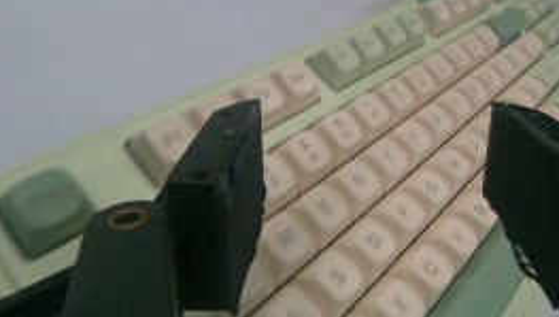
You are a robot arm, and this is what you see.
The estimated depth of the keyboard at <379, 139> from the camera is 18.4 cm.
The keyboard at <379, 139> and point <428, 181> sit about 2.6 cm from each other.
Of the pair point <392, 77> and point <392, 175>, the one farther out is point <392, 77>.
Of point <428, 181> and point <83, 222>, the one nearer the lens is point <83, 222>.
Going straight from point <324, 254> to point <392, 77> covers 9.7 cm.
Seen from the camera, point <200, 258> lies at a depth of 7.5 cm.
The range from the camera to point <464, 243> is 16.0 cm.
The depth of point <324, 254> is 14.6 cm.
